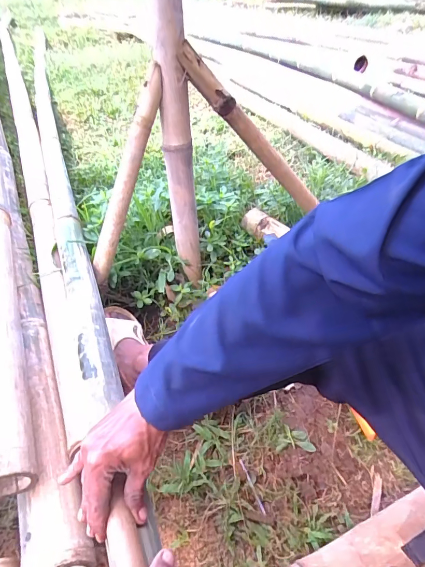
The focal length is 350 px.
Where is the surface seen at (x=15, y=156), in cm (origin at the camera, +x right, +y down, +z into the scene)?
(-71.2, -45.9, 128.0)

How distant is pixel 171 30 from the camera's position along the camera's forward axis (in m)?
0.573

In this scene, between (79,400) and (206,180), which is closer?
(79,400)

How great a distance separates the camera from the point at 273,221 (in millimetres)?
935

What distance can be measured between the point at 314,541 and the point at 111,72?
2335 mm

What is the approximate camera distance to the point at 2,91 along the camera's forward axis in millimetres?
1796

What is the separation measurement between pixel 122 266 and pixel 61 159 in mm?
578

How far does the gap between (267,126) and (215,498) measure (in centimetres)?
127.6

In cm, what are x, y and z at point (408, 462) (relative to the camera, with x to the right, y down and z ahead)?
(23.4, 21.4, 42.3)

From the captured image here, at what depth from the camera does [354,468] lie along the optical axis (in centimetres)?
62.0

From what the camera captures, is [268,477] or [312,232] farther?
[268,477]

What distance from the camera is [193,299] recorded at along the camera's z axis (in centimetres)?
82.6

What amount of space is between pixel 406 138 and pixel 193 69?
3.011ft

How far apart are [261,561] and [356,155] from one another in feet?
3.761

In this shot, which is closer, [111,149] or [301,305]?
[301,305]

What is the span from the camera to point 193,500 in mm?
570

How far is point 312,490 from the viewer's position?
59.3cm

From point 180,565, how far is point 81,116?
1.688m

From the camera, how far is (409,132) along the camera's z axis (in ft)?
3.929

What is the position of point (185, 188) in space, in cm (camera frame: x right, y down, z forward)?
(-5.6, -19.5, 72.4)

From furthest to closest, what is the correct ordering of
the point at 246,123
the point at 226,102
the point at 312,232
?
the point at 246,123
the point at 226,102
the point at 312,232

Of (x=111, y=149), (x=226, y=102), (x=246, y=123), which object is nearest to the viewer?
(x=226, y=102)

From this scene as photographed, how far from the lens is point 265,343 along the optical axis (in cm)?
35.0
